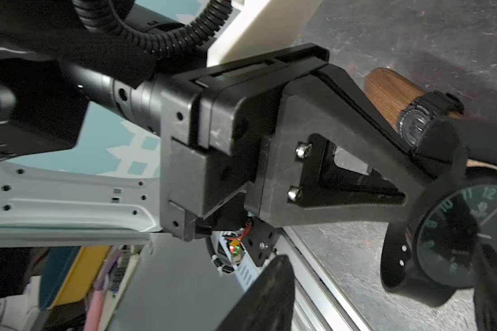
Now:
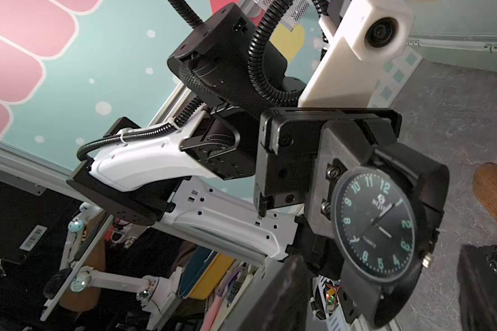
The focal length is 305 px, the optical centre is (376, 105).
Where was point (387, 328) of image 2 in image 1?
[300, 257]
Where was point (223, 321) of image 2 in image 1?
[112, 314]
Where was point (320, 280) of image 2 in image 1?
[220, 236]
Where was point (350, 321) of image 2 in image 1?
[260, 264]
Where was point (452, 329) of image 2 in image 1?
[363, 237]
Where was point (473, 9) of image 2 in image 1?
out of view
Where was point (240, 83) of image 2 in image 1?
moved
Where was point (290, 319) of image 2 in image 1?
on the gripper
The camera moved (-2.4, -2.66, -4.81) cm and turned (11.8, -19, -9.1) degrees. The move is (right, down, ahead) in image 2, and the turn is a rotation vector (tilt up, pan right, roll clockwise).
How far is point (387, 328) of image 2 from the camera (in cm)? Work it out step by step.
Same point in image 1: (300, 257)
Lens distortion: small, but non-square pixels can throw off triangulation
Depth by eye ≈ 47.8 cm
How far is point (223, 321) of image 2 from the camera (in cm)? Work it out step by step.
Same point in image 1: (112, 314)
Lens distortion: small, but non-square pixels can throw off triangulation
Depth by eye ≈ 83.6 cm
